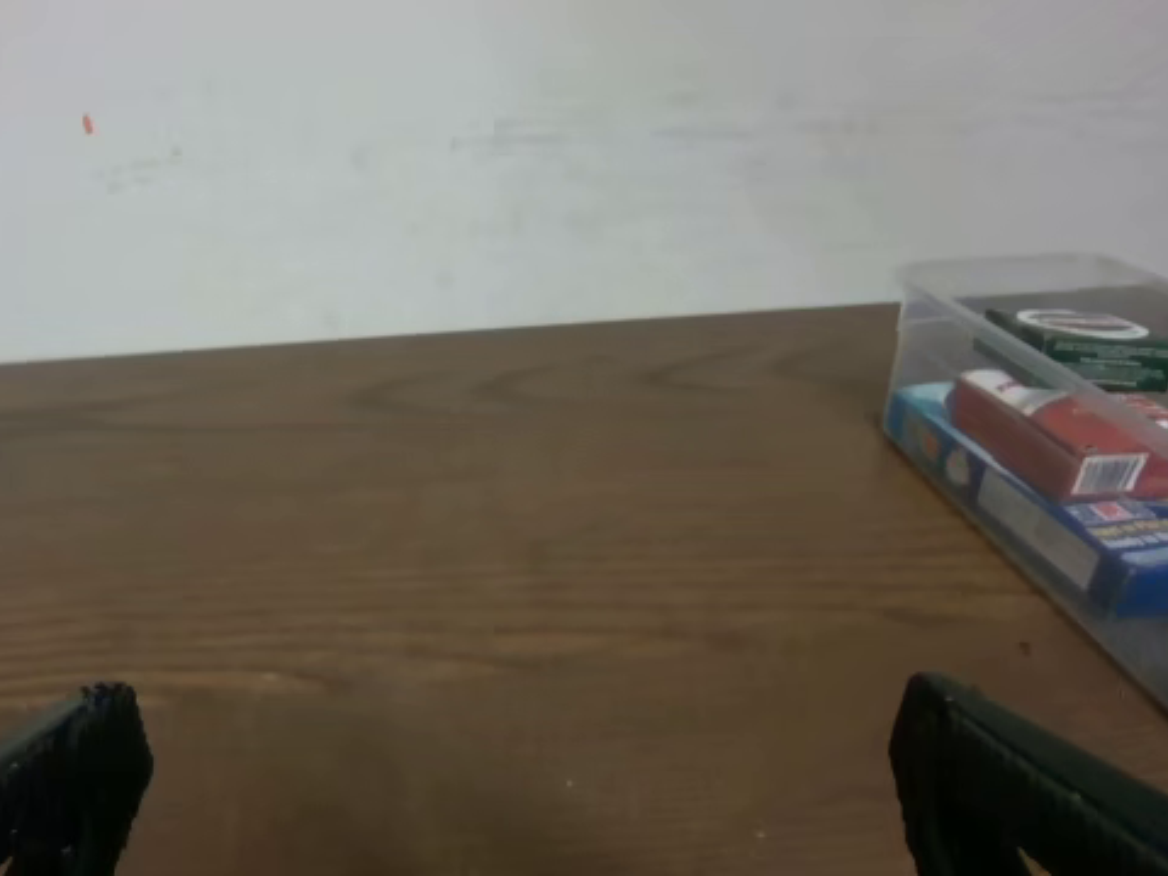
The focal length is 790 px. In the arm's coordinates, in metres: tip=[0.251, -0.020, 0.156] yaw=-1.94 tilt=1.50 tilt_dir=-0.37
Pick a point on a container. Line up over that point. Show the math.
Container: pixel (1140, 543)
Spot straight below the gripper: below the picture
Error right in the picture ~ 0.254 m
Error up in the picture ~ 0.182 m
Picture right, in the arm's axes = (cos(yaw), sin(yaw)) = (cos(-1.94), sin(-1.94)) = (-0.361, -0.933)
Picture up, in the arm's axes = (-sin(yaw), cos(yaw)) = (0.933, -0.361)
Move = error right * picture right + error up * picture up = 0.254 * (-0.361, -0.933) + 0.182 * (0.933, -0.361) = (0.078, -0.303) m
New position = tip + move = (0.251, -0.020) + (0.078, -0.303) = (0.329, -0.323) m
Length of the move = sqrt(0.078**2 + (-0.303)**2) = 0.313 m
Lined up before the move (within 0.02 m)? 0.313 >= 0.02, so no
